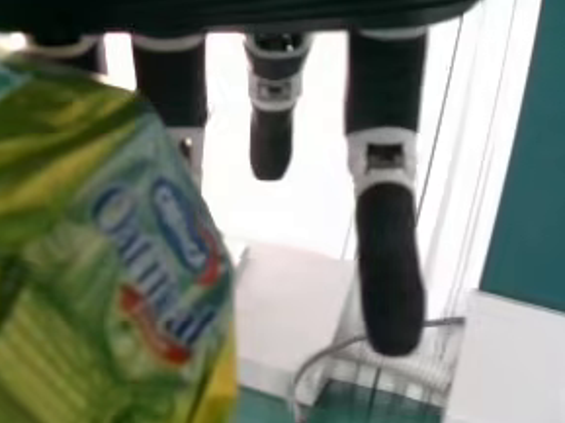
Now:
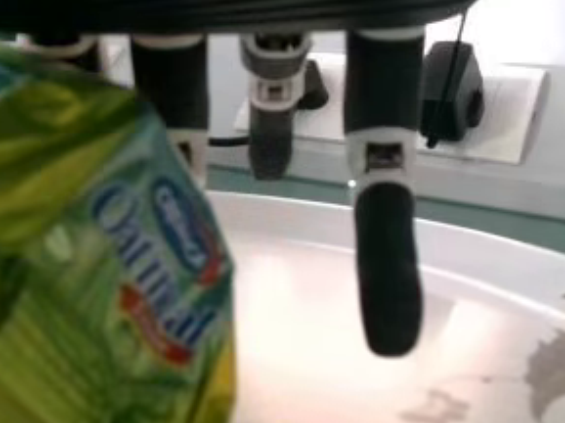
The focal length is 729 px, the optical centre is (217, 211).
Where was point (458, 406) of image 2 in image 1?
out of view
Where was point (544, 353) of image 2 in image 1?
out of view
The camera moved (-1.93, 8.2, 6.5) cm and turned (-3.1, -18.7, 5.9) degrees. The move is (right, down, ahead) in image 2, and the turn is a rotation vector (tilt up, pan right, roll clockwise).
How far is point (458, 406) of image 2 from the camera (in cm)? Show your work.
Same point in image 1: out of view, so can't triangulate
Depth by eye ≈ 13.8 cm
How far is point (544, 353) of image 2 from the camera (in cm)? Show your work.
Same point in image 1: out of view, so can't triangulate
Depth by eye ≈ 16.5 cm
